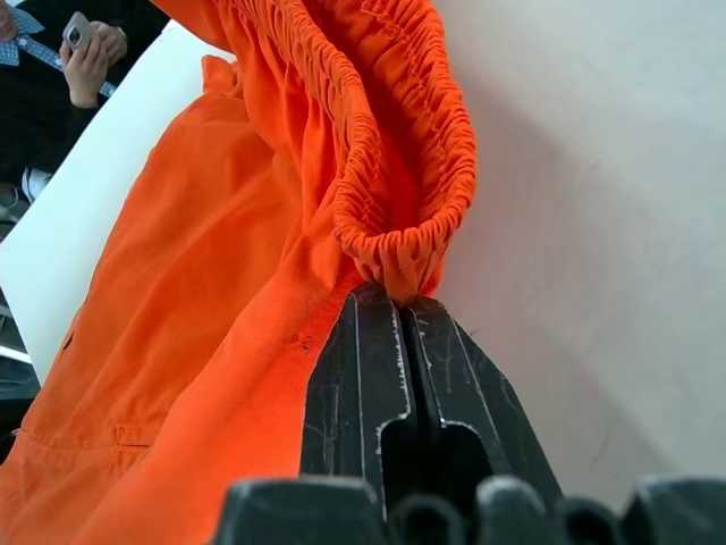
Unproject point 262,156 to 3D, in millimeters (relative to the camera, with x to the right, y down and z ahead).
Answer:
(-44, -54, 208)

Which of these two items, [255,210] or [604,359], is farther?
[255,210]

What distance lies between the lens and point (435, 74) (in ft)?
0.339

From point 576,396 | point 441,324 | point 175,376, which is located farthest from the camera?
point 175,376

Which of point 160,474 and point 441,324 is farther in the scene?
point 160,474

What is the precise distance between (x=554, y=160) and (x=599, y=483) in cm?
9.5

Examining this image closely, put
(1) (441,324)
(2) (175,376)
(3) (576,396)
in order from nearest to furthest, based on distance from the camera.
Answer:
(1) (441,324), (3) (576,396), (2) (175,376)

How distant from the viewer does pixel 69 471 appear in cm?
19.2

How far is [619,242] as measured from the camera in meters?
0.123

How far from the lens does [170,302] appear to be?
0.664 ft

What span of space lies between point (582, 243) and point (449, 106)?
0.203 feet

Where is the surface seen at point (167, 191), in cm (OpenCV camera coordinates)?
(-10.2, -4.3, 24.0)

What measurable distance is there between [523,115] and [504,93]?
1.7 cm

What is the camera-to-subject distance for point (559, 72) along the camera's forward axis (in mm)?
161

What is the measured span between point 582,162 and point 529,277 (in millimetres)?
41

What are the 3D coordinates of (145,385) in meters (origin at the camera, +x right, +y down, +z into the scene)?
(-0.090, 0.048, 0.189)

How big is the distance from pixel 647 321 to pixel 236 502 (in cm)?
10.8

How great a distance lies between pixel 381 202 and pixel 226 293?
12.1cm

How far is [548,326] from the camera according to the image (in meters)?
0.125

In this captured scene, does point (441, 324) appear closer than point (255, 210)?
Yes

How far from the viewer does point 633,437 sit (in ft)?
0.335

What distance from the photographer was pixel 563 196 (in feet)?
0.451

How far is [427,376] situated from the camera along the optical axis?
6.4 cm
